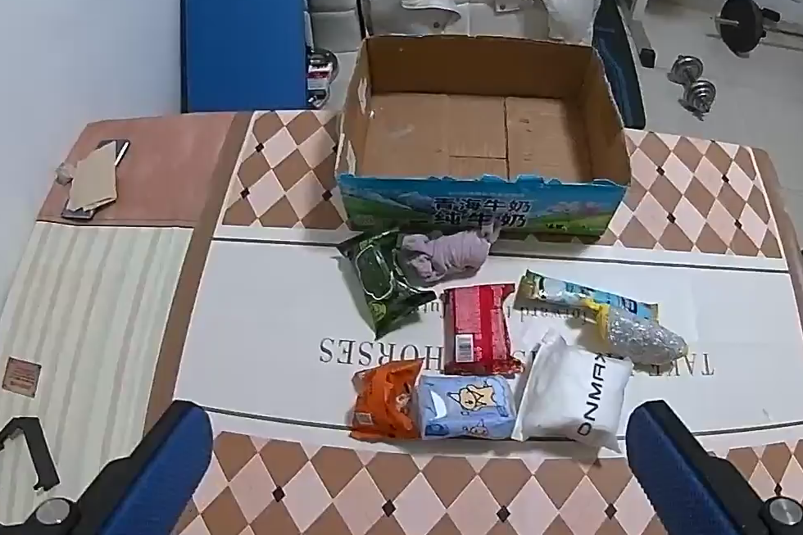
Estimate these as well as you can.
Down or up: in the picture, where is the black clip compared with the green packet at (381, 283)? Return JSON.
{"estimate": "down"}
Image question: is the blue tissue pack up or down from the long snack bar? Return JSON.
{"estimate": "down"}
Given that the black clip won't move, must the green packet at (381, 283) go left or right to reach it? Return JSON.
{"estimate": "left"}
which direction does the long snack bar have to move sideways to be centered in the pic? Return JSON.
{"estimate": "left"}
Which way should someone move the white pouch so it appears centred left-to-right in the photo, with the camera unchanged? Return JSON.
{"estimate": "left"}
